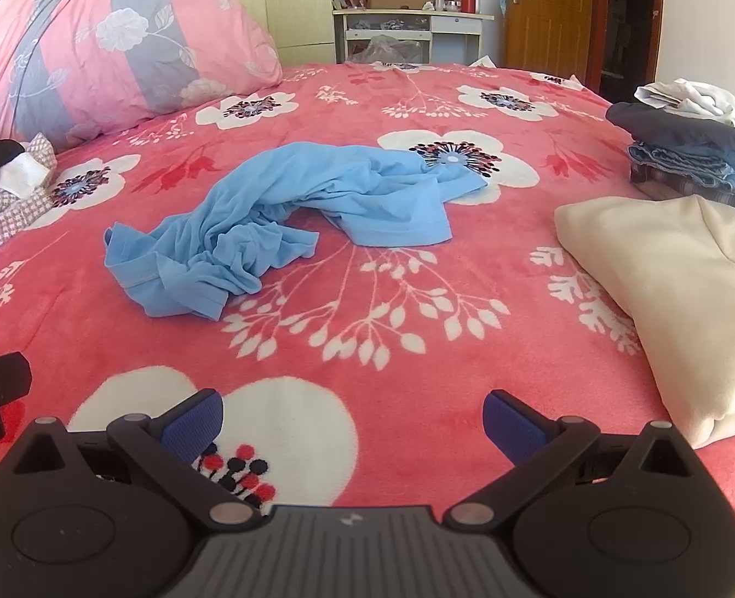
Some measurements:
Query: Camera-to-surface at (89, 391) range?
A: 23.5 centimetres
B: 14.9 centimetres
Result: A
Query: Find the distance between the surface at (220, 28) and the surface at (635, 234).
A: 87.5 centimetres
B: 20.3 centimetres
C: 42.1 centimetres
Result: A
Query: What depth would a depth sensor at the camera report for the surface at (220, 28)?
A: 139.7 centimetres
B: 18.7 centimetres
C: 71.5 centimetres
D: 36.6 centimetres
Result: C
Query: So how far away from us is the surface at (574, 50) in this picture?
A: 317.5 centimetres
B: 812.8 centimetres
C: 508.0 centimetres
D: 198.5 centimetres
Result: D
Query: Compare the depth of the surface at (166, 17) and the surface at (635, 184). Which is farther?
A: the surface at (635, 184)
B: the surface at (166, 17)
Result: B
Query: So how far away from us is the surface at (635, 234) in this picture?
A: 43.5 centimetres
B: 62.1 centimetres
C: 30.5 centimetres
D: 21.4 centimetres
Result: C
